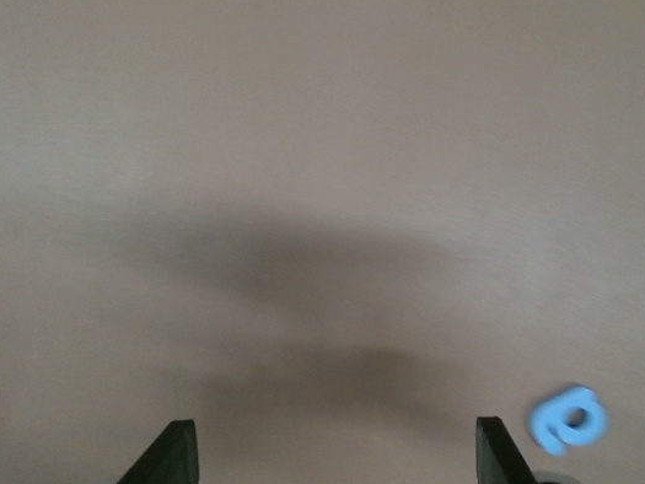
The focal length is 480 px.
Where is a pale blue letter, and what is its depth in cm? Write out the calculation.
Pixel: (566, 419)
Opposite edges: (532, 437), (601, 405)
Size in pixels = sqrt((601 - 532)^2 + (437 - 405)^2) = 76 px
True size: about 3.6 cm
Distance from the camera = focal length * true size / size in pixels = 480 * 3.6 / 76 = 22.7 cm
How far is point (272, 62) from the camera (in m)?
0.246
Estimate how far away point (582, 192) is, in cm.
23.0
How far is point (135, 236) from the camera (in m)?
0.250
